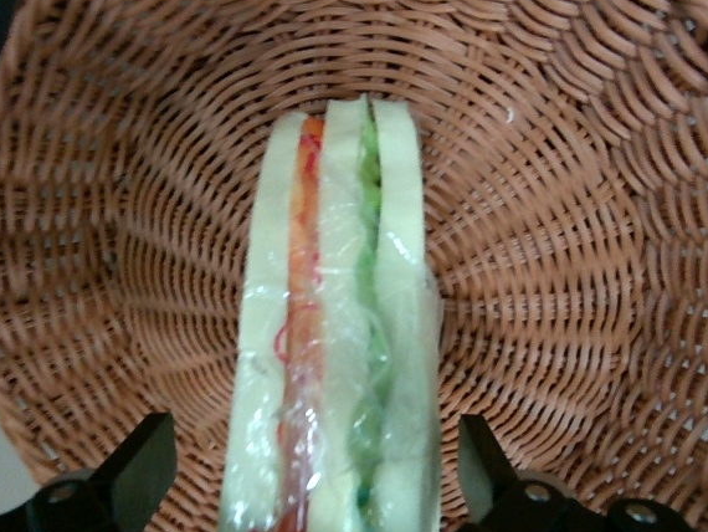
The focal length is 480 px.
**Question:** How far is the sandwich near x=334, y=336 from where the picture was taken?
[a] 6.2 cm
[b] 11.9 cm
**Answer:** b

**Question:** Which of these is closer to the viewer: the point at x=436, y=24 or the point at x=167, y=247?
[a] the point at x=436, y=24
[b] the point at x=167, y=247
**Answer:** a

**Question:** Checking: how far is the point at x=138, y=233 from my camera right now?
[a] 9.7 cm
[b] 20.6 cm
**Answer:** b

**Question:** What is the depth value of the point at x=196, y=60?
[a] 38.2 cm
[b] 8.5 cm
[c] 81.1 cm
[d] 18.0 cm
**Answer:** d

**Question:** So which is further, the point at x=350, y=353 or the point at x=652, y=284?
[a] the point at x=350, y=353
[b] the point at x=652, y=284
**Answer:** b

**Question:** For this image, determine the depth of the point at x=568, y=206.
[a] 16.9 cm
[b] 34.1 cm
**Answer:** a

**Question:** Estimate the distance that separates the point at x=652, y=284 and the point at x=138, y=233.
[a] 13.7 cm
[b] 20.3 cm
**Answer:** b

